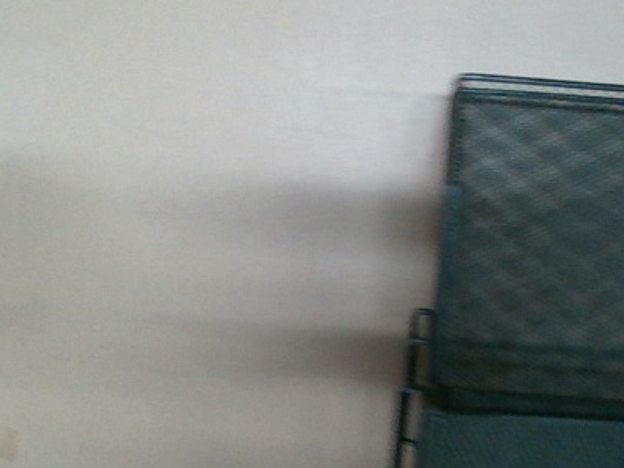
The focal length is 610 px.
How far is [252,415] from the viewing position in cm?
40.4

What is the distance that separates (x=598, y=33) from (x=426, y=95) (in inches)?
4.11

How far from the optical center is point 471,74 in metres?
0.355

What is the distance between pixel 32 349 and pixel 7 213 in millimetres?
90

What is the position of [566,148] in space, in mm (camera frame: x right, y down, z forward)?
(151, -51, 351)

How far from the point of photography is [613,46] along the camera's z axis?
34.2 centimetres

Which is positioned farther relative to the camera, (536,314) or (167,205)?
(167,205)

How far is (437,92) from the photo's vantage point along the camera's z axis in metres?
0.360

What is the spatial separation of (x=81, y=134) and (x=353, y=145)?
0.554ft

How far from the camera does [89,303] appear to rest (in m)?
0.411

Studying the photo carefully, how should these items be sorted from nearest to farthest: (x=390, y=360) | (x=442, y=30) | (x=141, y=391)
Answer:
(x=442, y=30)
(x=390, y=360)
(x=141, y=391)

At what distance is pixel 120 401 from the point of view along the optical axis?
1.369ft

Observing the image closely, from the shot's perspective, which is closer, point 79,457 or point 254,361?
point 254,361

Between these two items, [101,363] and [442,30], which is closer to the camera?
[442,30]

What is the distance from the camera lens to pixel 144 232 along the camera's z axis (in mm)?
399

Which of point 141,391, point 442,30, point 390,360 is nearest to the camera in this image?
point 442,30

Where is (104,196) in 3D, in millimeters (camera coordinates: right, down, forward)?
(-128, -23, 400)

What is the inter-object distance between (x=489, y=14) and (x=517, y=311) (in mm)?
177

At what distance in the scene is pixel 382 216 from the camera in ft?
1.228

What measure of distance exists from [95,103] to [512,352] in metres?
0.301

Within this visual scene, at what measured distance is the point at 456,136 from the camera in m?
0.359

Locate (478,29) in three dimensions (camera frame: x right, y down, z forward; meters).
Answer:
(0.097, -0.119, 0.353)

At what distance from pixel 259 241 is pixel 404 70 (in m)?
0.136
